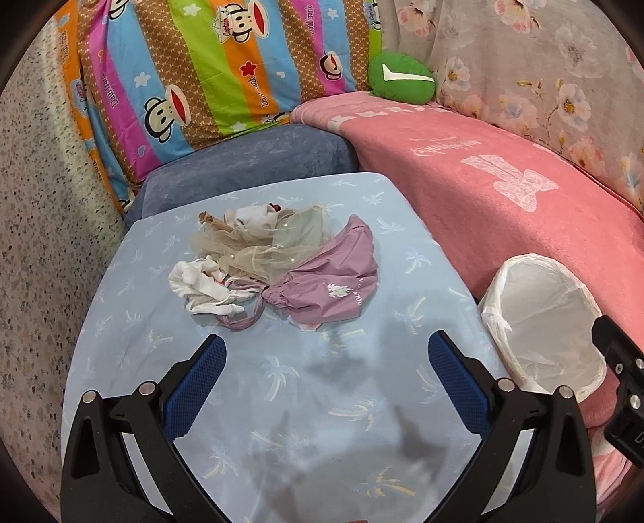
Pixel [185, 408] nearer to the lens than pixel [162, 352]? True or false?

True.

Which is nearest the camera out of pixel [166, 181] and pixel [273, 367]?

Pixel [273, 367].

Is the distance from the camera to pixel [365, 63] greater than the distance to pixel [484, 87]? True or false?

True.

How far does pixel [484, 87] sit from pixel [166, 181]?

131.3 centimeters.

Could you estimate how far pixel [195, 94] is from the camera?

66.5 centimeters.

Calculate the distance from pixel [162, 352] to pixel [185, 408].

26.9 centimeters.

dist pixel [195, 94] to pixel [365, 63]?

83.5 centimeters.

